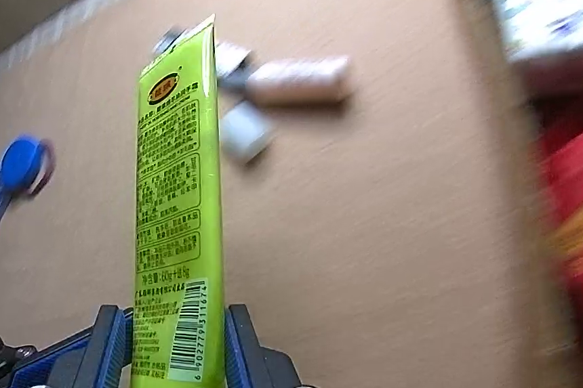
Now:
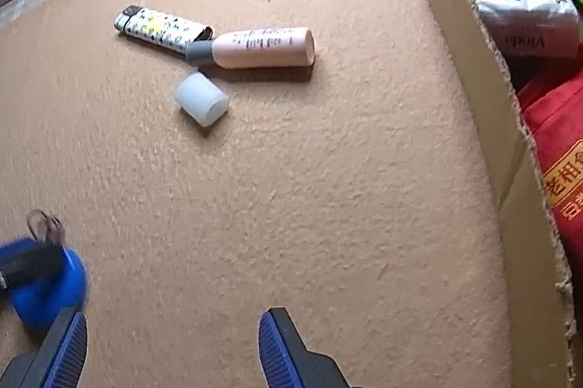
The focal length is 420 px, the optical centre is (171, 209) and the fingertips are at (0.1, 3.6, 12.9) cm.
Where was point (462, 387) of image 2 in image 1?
out of view
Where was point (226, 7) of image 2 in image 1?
[264, 30]
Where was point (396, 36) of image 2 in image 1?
[431, 61]
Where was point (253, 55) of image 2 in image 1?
[287, 93]
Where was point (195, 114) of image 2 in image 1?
[237, 150]
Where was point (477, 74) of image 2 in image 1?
[506, 119]
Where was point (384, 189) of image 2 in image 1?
[413, 225]
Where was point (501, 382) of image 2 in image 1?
out of view
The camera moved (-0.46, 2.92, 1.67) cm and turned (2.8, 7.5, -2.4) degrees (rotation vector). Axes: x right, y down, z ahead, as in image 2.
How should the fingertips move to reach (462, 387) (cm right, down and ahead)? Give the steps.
Same point in image 1: out of view, so can't triangulate
Estimated depth: about 12.4 cm
Right of the camera: about 11.4 cm
Down from the camera: about 7.0 cm
From the fingertips = (right, down, depth) - fingertips = (11.4, 7.0, 12.4) - (0.1, 3.6, 12.9) = (11.3, 3.4, -0.5) cm
Between the fingers? no
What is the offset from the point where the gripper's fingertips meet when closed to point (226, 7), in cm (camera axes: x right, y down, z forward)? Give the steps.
Same point in image 1: (264, 30)
Lens distortion: too large to triangulate
Estimated depth: about 24.9 cm
Right of the camera: about 3.6 cm
Down from the camera: about -13.2 cm
From the fingertips = (right, down, depth) - fingertips = (3.6, -13.2, 24.9) - (0.1, 3.6, 12.9) = (3.5, -16.8, 12.0) cm
Between the fingers? no
